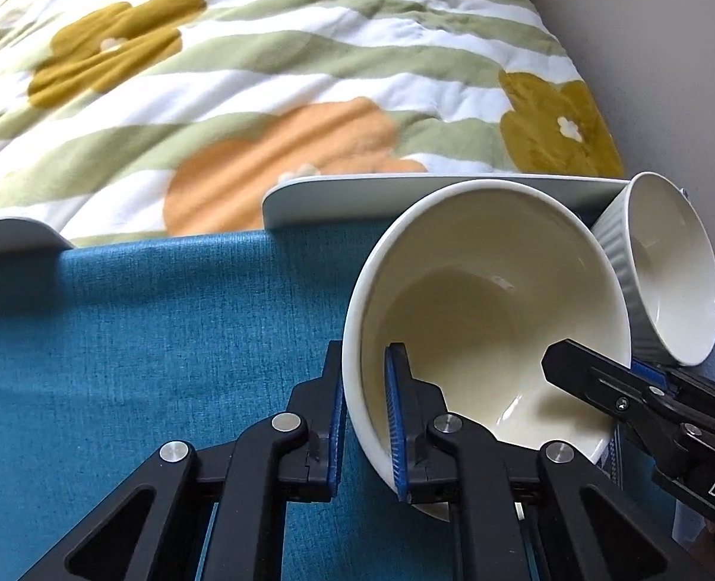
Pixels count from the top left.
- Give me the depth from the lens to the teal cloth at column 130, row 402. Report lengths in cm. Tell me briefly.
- That's 13.0 centimeters.
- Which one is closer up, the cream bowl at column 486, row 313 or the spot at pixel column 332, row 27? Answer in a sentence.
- The nearer one is the cream bowl at column 486, row 313.
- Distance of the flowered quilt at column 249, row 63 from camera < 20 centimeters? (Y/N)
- N
